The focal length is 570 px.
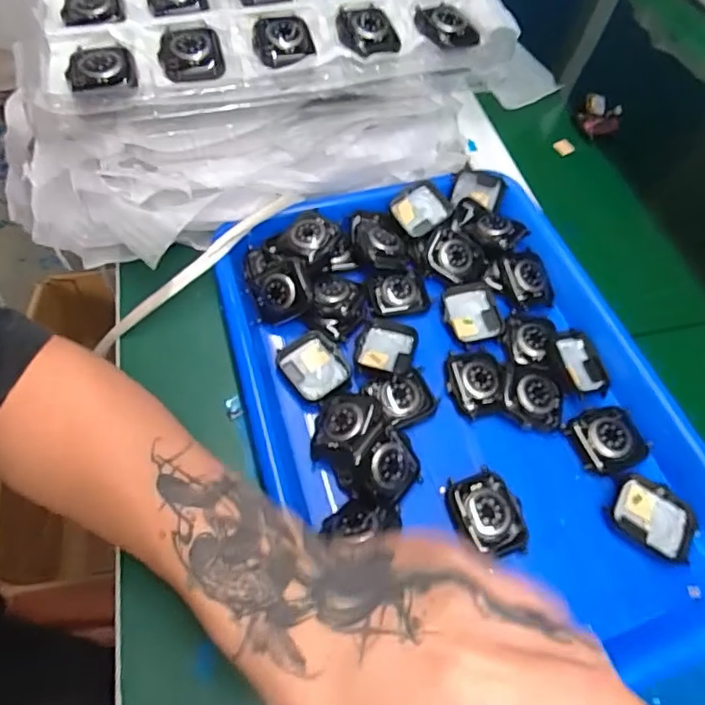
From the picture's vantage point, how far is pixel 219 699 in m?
0.308

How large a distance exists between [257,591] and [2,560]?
702mm

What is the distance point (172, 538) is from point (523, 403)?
21.8 centimetres

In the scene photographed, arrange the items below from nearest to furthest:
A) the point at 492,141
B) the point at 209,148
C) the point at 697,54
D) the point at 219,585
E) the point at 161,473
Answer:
the point at 219,585
the point at 161,473
the point at 209,148
the point at 492,141
the point at 697,54

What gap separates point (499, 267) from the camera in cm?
42.1

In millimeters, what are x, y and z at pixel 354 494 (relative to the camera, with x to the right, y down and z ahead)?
(1, 76, 344)

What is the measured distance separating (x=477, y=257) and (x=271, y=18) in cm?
22.1

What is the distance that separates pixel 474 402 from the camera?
374 millimetres

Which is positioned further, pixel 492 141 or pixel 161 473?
pixel 492 141

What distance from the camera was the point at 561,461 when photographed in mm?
364

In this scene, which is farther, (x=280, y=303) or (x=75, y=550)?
(x=75, y=550)

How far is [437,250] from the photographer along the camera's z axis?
40.9 centimetres

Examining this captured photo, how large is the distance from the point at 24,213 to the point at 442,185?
1.313ft

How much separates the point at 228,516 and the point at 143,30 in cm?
29.2

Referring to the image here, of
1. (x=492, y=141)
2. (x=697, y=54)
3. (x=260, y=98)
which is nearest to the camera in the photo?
(x=260, y=98)

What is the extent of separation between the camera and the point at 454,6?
0.380 metres

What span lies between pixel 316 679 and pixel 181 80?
12.08 inches

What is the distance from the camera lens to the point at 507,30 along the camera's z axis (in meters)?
0.368

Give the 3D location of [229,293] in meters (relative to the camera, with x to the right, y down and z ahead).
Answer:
(-0.085, -0.044, 0.391)

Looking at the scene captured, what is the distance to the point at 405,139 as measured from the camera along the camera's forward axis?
1.369 ft

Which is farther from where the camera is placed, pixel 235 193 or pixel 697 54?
pixel 697 54

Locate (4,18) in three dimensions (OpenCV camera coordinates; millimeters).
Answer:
(-815, -783, 1221)

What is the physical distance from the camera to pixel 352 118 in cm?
38.4
